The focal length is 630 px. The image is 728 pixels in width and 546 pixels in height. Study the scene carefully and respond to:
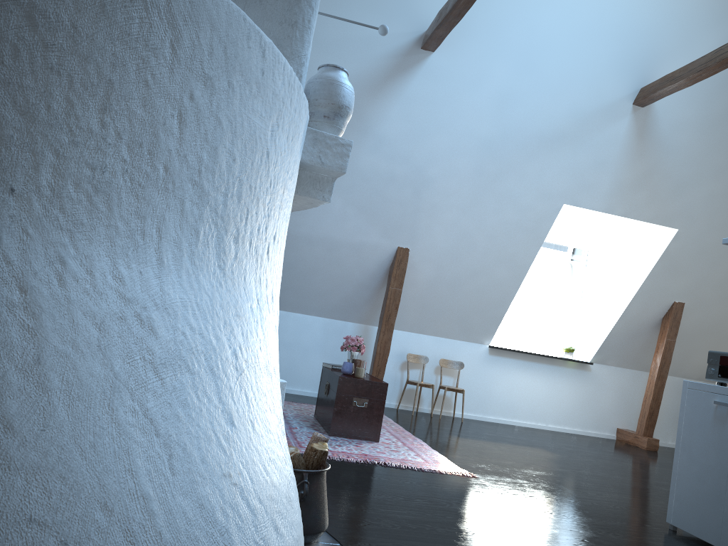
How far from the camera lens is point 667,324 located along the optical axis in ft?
25.6

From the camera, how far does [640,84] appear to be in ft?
19.9

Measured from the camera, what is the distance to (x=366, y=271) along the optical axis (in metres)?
7.23

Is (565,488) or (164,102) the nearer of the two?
(164,102)

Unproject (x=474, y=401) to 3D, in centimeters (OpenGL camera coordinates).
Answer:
(140, -162, -798)

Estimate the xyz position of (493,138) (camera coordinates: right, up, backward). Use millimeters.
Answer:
(1300, 1342, -6315)

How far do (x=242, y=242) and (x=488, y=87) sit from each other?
4960 millimetres

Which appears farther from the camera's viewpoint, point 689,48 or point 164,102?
point 689,48

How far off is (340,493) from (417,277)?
4.12m

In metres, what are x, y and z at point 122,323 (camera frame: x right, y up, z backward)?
(-0.43, -0.09, -1.12)

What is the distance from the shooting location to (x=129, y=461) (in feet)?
3.24

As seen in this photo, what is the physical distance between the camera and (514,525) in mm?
3407

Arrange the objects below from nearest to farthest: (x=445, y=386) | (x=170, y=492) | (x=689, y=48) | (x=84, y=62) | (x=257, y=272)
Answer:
(x=170, y=492) < (x=84, y=62) < (x=257, y=272) < (x=689, y=48) < (x=445, y=386)

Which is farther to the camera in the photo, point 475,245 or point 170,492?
point 475,245

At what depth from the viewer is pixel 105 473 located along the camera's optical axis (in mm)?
945

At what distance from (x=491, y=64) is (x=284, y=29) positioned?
4.05m

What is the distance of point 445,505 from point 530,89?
13.4 ft

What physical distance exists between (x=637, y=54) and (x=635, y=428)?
4977 millimetres

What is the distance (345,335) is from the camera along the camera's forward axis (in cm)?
767

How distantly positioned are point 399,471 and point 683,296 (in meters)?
5.18

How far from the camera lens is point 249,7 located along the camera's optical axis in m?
2.21

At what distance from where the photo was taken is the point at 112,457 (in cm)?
97

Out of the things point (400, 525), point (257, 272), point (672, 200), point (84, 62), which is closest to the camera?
point (84, 62)
